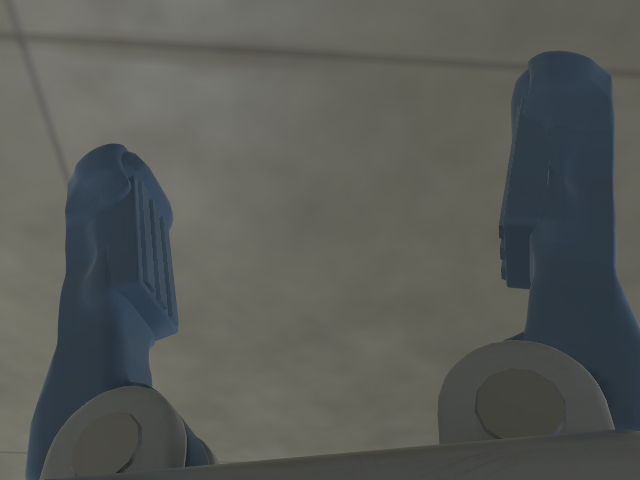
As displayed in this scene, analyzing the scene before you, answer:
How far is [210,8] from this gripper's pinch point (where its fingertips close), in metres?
0.253

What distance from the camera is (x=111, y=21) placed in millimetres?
345

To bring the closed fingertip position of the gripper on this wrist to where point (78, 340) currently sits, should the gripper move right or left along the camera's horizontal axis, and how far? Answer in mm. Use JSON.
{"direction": "left", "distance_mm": 39}

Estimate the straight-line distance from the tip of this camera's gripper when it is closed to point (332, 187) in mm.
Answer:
314

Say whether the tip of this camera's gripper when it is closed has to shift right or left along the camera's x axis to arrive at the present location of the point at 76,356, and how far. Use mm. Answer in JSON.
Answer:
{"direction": "left", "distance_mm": 38}

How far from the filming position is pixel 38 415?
0.082m

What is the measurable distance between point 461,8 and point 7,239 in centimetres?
39.2

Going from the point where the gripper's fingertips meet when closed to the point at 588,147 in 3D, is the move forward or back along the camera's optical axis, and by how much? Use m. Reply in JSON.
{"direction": "back", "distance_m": 0.030}

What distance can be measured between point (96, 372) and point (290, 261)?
1.344 feet

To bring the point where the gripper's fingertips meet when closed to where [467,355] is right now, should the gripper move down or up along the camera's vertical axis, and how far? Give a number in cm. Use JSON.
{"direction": "down", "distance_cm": 3.4}

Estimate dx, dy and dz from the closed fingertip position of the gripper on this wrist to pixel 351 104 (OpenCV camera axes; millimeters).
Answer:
(19, -68, 261)

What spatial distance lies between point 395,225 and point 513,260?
37.3cm

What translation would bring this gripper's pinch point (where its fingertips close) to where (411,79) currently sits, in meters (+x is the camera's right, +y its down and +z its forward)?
(0.056, -0.081, 0.247)

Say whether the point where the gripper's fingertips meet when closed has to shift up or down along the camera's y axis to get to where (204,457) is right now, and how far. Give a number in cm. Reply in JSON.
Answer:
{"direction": "down", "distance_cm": 5.0}

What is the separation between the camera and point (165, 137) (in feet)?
1.328

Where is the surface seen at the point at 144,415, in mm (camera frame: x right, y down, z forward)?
(-23, 23, 75)

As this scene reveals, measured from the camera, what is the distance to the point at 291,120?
1.288 feet

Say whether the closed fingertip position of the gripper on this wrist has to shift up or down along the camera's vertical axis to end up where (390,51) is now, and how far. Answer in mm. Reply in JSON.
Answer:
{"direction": "up", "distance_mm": 94}

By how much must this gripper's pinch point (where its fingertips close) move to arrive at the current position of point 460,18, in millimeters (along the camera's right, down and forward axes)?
(80, -108, 218)

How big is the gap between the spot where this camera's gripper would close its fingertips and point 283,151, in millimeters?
294
